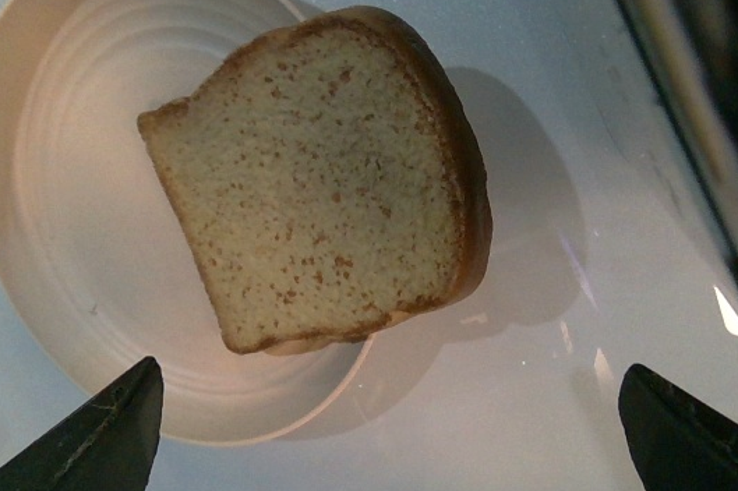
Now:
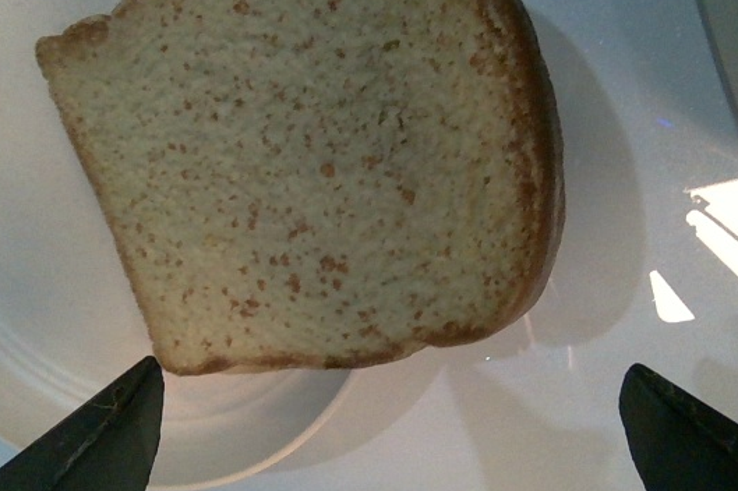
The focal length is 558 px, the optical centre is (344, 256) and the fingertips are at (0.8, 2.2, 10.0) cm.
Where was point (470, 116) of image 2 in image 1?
[418, 160]
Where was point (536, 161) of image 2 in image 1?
[458, 186]
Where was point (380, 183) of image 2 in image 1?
[369, 204]
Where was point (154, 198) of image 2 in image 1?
[221, 222]
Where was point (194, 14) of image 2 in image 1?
[245, 98]
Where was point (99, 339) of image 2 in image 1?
[181, 331]
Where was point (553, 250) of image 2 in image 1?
[483, 243]
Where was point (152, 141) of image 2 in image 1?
[219, 182]
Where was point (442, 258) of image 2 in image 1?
[410, 252]
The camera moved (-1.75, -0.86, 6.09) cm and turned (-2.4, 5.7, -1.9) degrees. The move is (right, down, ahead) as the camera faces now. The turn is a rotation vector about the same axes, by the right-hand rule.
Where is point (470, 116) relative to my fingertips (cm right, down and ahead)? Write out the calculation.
Match in image 1: (418, 160)
Lens distortion: small
Corrected for the turn = (418, 160) rotated by (2.4, -5.7, 1.9) degrees = (366, 138)
Disparity in x = 366 - 470 = -104 px
Pixels from centre = 366 - 344 = 22 px
Depth = (focal length · move right - pixels from centre · move ahead) / disparity = (558 · (-1.75) - 22 · 6.09) / (-104) = (-976.5 - 133.98) / (-104) = -1110.48 / (-104) = 10.7 cm
Right of the camera = (x - centre x) · depth / focal length = (470 - 344) · 10.7 / 558 = 2.4 cm
Down from the camera = (y - centre y) · depth / focal length = (116 - 256) · 10.7 / 558 = -2.7 cm
Offset = (right, down, depth) - fingertips = (2.4, -2.7, 10.7) - (0.8, 2.2, 10.0) = (1.6, -4.9, 0.7) cm
Would the fingertips close on that exact spot? no
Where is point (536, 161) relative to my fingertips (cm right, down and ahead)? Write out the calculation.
Match in image 1: (458, 186)
Lens distortion: small
Corrected for the turn = (458, 186) rotated by (2.4, -5.7, 1.9) degrees = (404, 166)
Disparity in x = 404 - 536 = -132 px
Pixels from centre = 404 - 344 = 60 px
Depth = (focal length · move right - pixels from centre · move ahead) / disparity = (558 · (-1.75) - 60 · 6.09) / (-132) = (-976.5 - 365.4) / (-132) = -1341.9 / (-132) = 10.2 cm
Right of the camera = (x - centre x) · depth / focal length = (536 - 344) · 10.2 / 558 = 3.5 cm
Down from the camera = (y - centre y) · depth / focal length = (161 - 256) · 10.2 / 558 = -1.7 cm
Offset = (right, down, depth) - fingertips = (3.5, -1.7, 10.2) - (0.8, 2.2, 10.0) = (2.7, -3.9, 0.2) cm
Would the fingertips close on that exact spot? no
